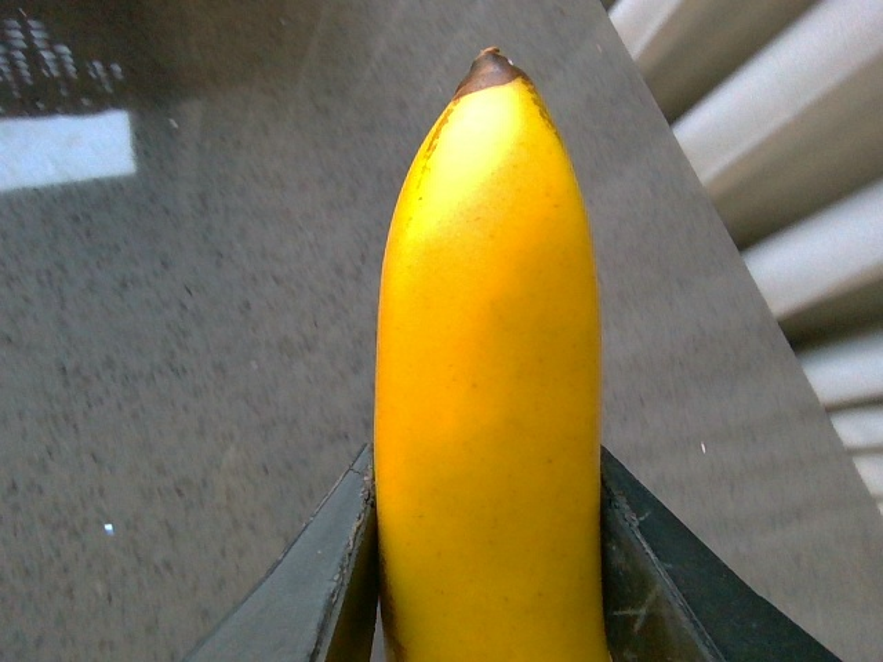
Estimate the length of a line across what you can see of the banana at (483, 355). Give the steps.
Real span ~ 3.3 cm
Edges: (376, 359), (601, 352)
Apparent span = sqrt((601 - 376)**2 + (359 - 352)**2) = 225 px
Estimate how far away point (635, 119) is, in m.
0.469
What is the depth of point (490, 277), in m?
0.073
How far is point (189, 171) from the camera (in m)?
0.285
